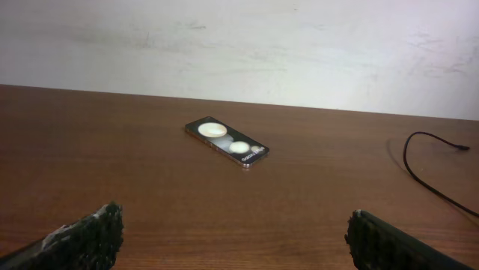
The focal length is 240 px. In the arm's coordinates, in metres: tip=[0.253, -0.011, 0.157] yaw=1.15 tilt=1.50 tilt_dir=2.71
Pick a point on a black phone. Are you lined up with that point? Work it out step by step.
Black phone: pixel (215, 133)
Going straight down, the gripper lands: below the picture
Offset right in the picture ≈ -0.033 m
Offset up in the picture ≈ 0.345 m
Picture right, in the arm's axes = (cos(yaw), sin(yaw)) = (cos(1.15), sin(1.15)) = (0.408, 0.913)
Picture up, in the arm's axes = (-sin(yaw), cos(yaw)) = (-0.913, 0.408)
Move = offset right · picture right + offset up · picture up = -0.033 · (0.408, 0.913) + 0.345 · (-0.913, 0.408) = (-0.328, 0.111) m
Target = tip + move = (0.253, -0.011) + (-0.328, 0.111) = (-0.075, 0.100) m
Length of the move = √((-0.328)² + 0.111²) = 0.346 m
Lined up (within 0.02 m)? 0.346 ≥ 0.02, so no
